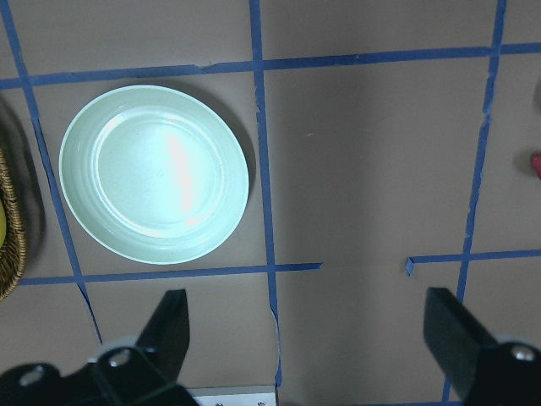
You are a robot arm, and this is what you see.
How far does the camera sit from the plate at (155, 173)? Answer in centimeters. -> It's about 43.1cm away.
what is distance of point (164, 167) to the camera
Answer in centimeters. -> I'd estimate 42.9cm.
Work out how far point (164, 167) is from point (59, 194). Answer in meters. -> Straight line: 0.128m.
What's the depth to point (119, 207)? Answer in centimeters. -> I'd say 44.4cm.
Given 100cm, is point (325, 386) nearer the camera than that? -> Yes
